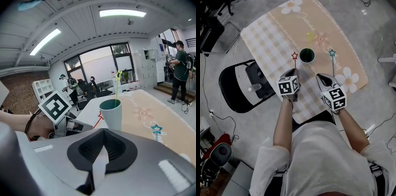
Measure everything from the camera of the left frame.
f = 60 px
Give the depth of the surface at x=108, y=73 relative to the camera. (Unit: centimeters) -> 285 centimeters, roughly.
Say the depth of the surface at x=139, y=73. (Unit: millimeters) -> Approximately 2140 millimeters.
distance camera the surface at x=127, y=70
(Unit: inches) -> It's roughly 104 inches from the lens.
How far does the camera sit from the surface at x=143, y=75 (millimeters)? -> Around 1965 millimeters.
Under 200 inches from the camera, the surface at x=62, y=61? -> Yes.
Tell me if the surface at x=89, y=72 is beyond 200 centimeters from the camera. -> Yes.
